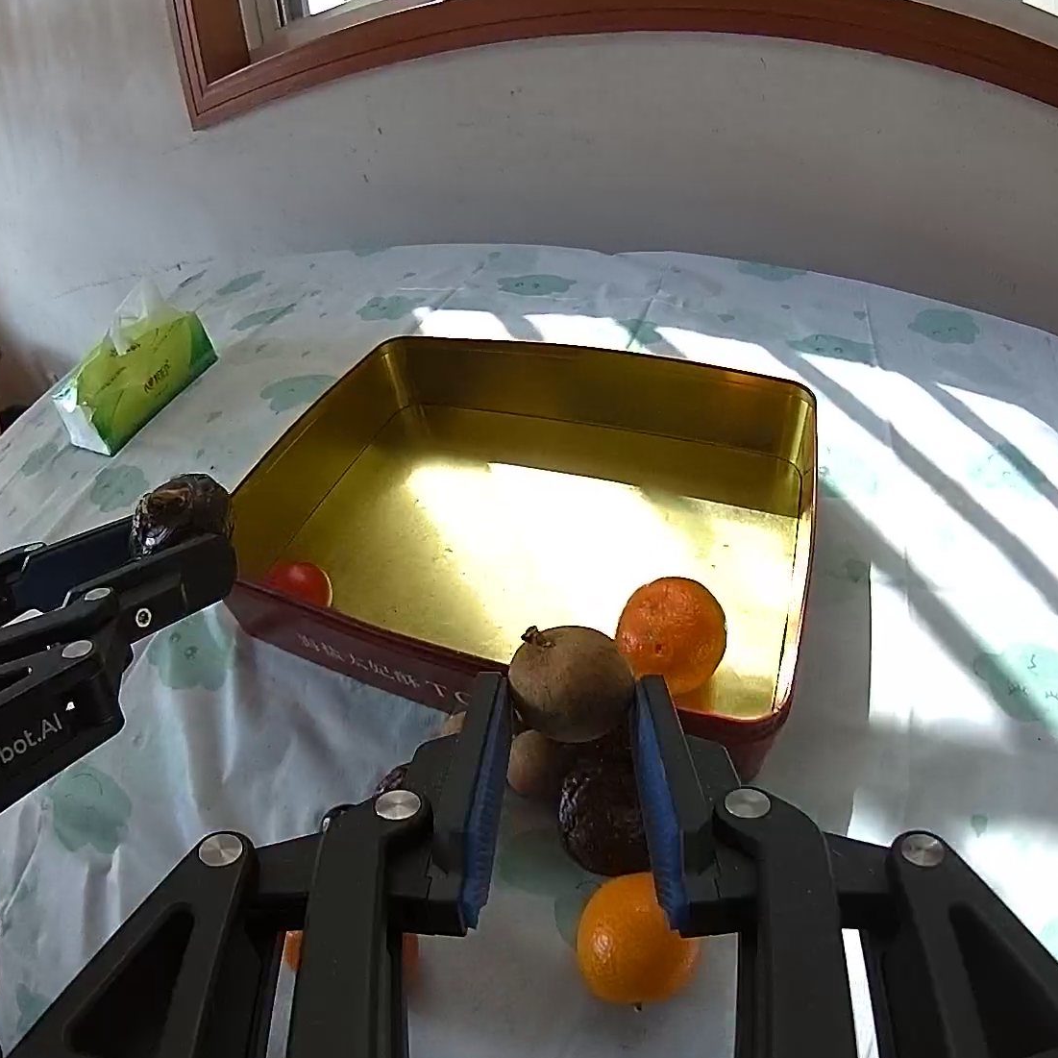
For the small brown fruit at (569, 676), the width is 1.0 inches.
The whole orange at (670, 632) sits 7.5 inches from the camera.
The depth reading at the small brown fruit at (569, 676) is 4.3 inches.
